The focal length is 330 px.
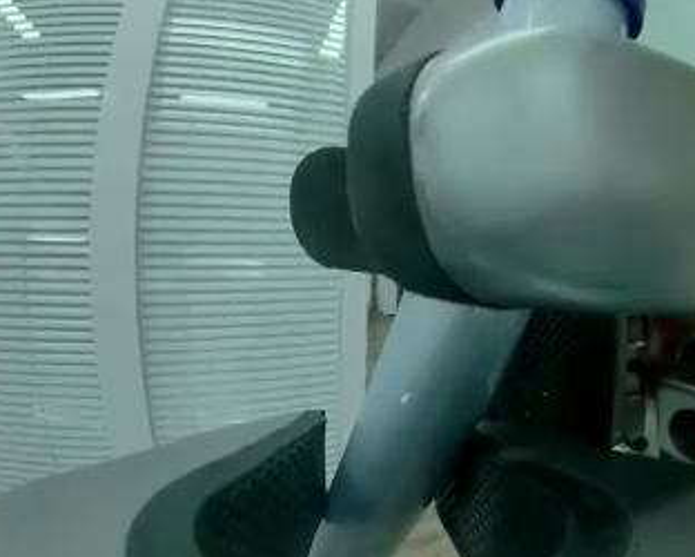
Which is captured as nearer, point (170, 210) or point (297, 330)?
point (170, 210)

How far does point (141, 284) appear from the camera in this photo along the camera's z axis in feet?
1.933

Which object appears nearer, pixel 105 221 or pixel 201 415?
pixel 105 221

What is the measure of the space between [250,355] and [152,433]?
0.874 ft

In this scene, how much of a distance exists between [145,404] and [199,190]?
0.432 m

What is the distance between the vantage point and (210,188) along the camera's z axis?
60.7cm

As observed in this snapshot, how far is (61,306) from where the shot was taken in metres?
0.539

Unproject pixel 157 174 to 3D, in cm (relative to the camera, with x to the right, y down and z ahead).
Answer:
(-35.9, -18.8, 57.2)

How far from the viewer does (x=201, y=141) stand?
58.9cm

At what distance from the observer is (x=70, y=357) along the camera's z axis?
553 millimetres

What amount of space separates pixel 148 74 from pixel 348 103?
40.8 cm

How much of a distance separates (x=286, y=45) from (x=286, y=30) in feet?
0.127

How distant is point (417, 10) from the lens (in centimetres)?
285.6

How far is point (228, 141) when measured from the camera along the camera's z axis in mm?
604

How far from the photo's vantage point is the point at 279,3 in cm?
58.5

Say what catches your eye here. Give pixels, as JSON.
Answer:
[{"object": "grey shaft", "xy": [422, 411]}]

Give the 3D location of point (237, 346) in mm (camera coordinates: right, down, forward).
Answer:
(-220, 137, 661)

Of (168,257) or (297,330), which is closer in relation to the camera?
(168,257)
